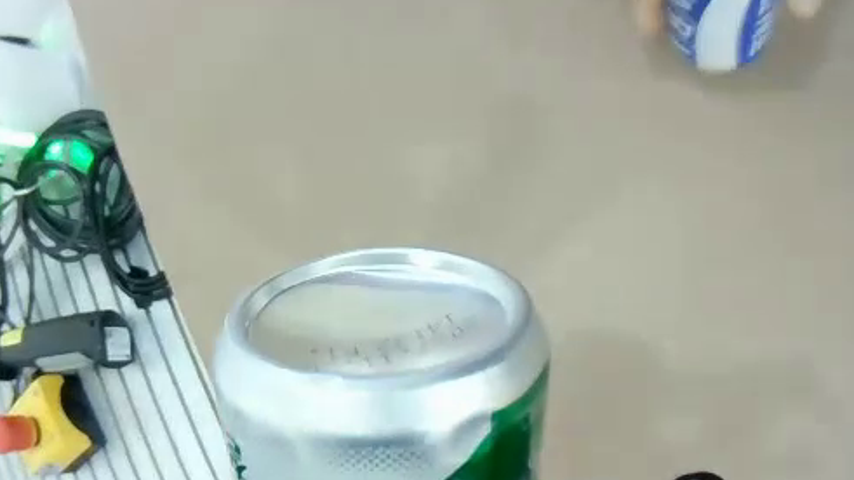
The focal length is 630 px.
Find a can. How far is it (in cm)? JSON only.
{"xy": [381, 376], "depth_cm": 7.8}
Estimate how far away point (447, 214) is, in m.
0.294
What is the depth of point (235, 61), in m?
0.372
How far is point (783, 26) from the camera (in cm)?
22.6
